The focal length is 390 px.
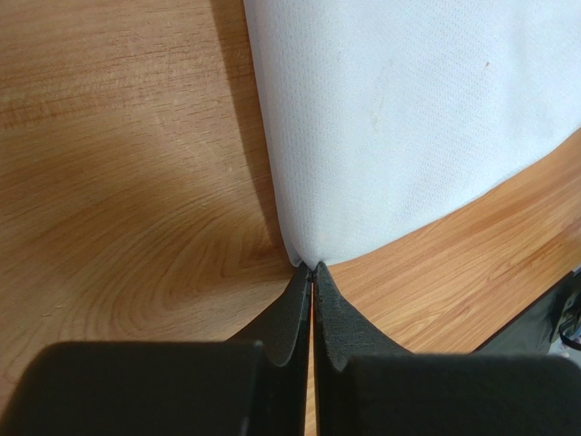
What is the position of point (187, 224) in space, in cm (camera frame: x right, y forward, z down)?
(-3.0, 11.7, 0.2)

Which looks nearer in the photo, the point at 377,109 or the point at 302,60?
the point at 302,60

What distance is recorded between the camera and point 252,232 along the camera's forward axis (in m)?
0.132

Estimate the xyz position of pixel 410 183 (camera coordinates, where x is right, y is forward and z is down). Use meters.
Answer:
(0.048, 0.154, -0.014)

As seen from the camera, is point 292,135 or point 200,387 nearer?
point 200,387

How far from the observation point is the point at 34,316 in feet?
0.340

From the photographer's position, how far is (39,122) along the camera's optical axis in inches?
3.45

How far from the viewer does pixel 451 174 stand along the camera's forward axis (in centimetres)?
16.6

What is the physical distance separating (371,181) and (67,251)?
9.7 centimetres

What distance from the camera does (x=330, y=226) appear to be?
0.141 metres

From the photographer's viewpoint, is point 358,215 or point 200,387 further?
point 358,215

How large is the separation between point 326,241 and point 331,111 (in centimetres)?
4.7

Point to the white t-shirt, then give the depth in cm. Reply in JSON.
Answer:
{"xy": [430, 118], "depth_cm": 14.5}

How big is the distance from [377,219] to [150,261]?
0.276 feet

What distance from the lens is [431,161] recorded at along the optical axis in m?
0.155

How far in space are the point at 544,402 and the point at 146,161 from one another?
98 mm

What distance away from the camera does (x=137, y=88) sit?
0.095m

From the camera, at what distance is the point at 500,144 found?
17.7cm
